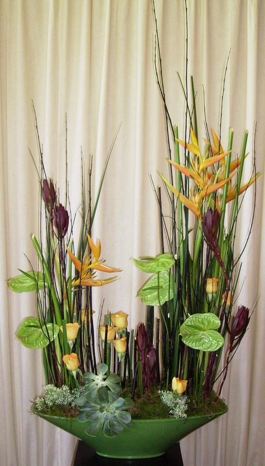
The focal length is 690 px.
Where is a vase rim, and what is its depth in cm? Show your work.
Position in the image: (145, 420)
Edges: (31, 410), (224, 413)
Span in pixels = √((224 - 31)² + (413 - 410)²) = 193 px
Actual span ≈ 54.0 cm
Distance = focal length × actual span / span in pixels = 690 × 54.0 / 193 = 193.1 cm
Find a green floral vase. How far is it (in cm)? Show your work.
Position in the image: (136, 434)
Edges: (37, 414), (226, 411)
Span in pixels = √((226 - 37)² + (414 - 411)²) = 189 px
Actual span ≈ 53.0 cm
Distance = focal length × actual span / span in pixels = 690 × 53.0 / 189 = 193.5 cm
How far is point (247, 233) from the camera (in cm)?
252.6
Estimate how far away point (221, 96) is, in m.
2.525
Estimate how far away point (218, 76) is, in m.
2.519
